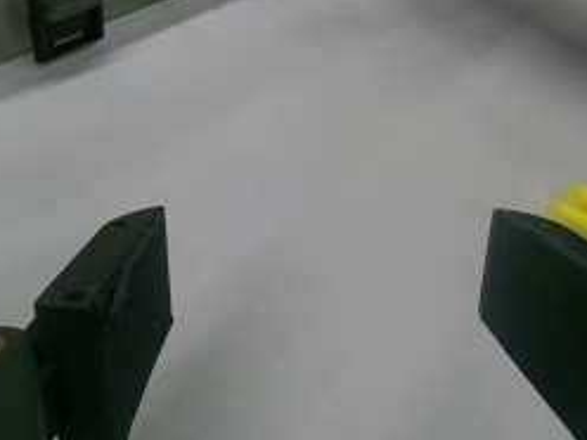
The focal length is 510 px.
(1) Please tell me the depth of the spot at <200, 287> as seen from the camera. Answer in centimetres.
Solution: Around 15.2 cm.
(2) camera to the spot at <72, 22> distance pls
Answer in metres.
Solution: It's 0.179 m away.
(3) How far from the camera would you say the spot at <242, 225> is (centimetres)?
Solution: Roughly 17.0 cm.
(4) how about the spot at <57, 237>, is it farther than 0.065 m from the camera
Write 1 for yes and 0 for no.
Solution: 1
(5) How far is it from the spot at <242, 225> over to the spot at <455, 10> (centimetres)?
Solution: It's about 21.3 cm.
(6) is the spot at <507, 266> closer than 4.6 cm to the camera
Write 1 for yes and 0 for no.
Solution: 0
